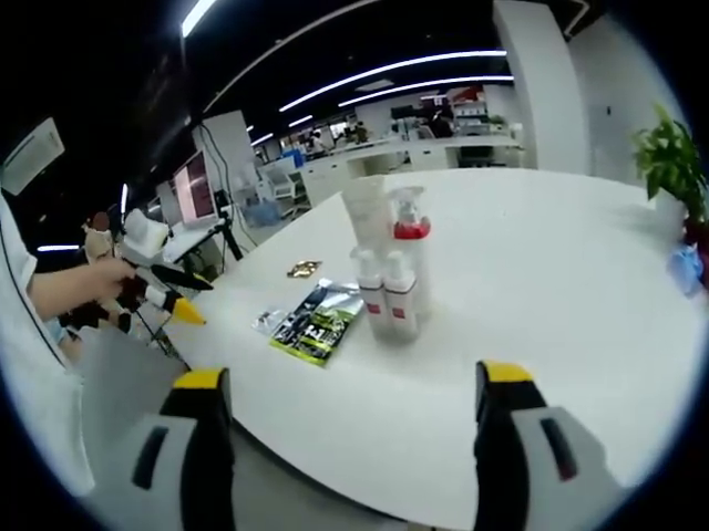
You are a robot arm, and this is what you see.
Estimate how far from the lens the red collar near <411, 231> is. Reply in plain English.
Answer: Roughly 9.3 in from the viewpoint.
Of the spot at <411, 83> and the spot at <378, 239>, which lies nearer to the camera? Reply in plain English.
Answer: Pretty sure it's the spot at <378, 239>.
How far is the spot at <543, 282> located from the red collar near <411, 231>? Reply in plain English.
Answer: 9.4 in or so.
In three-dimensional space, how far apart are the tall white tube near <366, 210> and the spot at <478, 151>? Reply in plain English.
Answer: Close to 119.0 in.
